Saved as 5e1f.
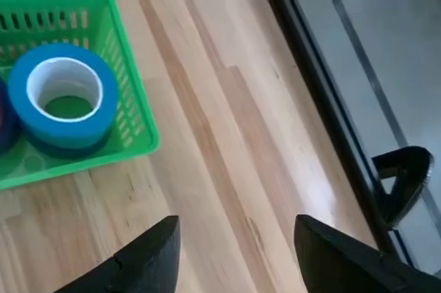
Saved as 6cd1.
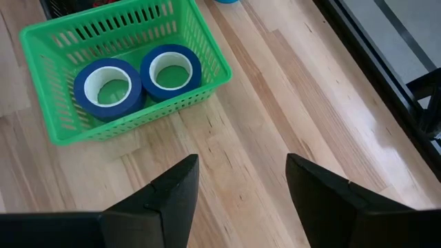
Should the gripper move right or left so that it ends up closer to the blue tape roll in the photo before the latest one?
left
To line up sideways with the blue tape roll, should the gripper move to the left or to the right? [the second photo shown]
left
